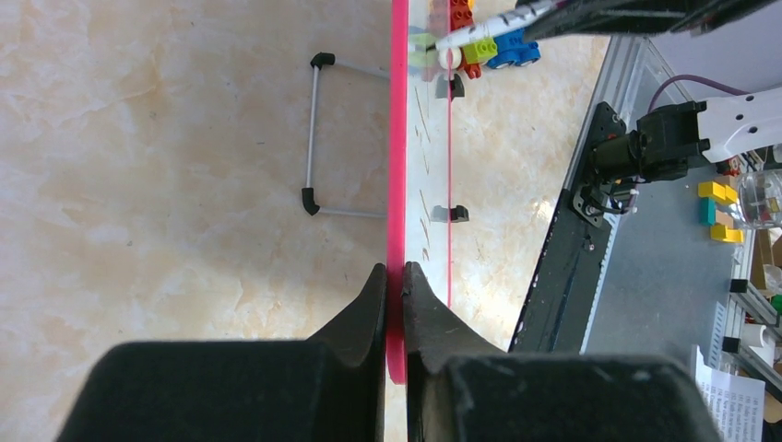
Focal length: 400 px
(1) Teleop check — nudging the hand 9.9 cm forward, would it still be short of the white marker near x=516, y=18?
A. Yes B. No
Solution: A
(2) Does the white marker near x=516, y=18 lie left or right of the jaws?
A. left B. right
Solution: B
